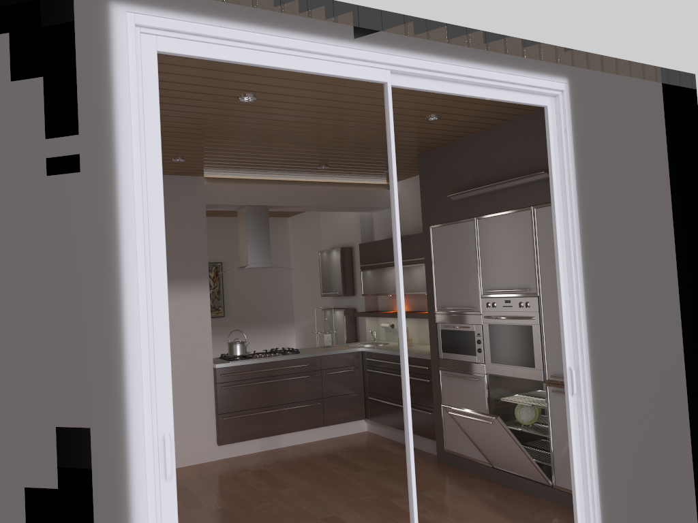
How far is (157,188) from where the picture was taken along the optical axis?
2.23m

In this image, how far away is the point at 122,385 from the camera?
6.89 ft

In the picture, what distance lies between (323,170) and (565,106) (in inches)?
116

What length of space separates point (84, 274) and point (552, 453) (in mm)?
3343

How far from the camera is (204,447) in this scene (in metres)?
5.64

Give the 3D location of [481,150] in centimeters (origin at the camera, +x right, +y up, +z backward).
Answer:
(102, 85, -467)

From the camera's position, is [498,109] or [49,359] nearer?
[49,359]

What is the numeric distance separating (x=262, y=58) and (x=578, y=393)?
2.35 metres

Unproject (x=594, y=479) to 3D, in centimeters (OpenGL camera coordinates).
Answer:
(131, -116, -321)

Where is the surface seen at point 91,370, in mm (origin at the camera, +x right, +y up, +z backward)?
(-875, -372, -2055)

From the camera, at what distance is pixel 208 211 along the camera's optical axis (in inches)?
324

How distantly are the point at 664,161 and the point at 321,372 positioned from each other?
3.77 meters

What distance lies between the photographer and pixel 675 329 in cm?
363

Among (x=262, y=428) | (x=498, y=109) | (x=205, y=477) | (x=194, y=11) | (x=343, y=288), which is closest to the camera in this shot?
(x=194, y=11)

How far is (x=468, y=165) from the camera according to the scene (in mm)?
4800

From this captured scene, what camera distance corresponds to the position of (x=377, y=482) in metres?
4.79

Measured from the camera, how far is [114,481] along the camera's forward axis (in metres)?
2.07

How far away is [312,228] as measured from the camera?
869cm

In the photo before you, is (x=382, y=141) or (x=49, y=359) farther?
(x=382, y=141)

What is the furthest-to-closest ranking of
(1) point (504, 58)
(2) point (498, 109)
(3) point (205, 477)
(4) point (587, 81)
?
1. (3) point (205, 477)
2. (2) point (498, 109)
3. (4) point (587, 81)
4. (1) point (504, 58)

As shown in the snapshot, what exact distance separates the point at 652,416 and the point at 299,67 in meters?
2.75

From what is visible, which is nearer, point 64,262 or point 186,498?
point 64,262

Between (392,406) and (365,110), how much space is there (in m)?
3.16
